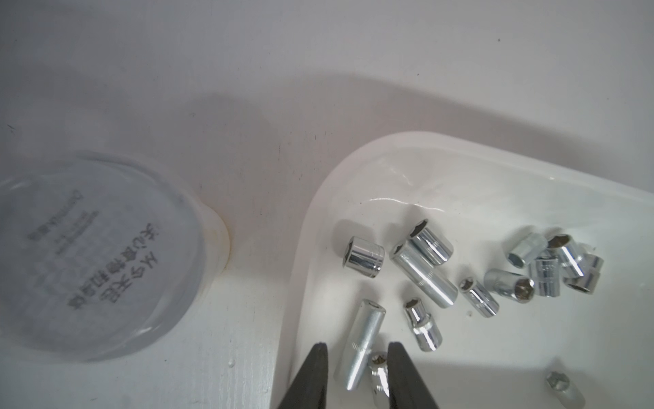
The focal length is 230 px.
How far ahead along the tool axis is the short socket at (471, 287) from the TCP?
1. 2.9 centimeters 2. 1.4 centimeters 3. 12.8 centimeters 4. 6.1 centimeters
4.
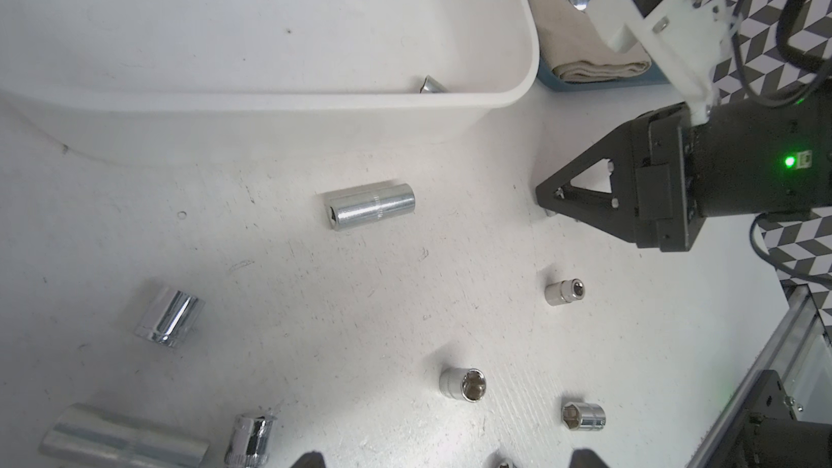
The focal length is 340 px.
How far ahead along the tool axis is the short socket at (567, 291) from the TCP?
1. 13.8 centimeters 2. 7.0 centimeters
1.
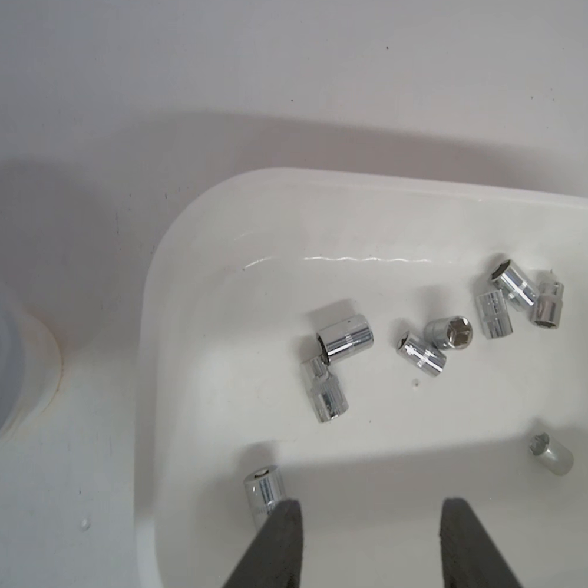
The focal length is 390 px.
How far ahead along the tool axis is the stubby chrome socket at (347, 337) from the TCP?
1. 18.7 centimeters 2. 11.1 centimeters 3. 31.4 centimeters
2.
